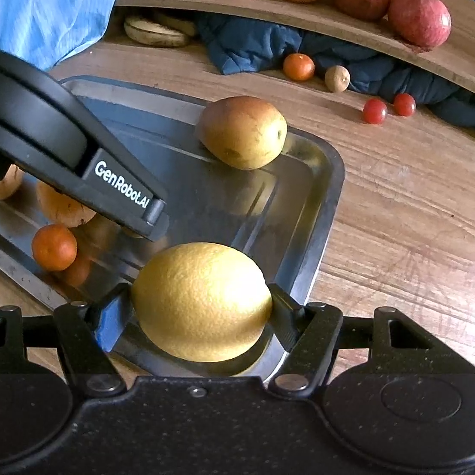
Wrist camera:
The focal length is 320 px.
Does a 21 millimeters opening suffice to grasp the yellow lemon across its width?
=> nope
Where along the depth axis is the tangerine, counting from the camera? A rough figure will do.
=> Approximately 184 millimeters.
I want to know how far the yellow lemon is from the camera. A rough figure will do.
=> I'd estimate 109 millimeters.
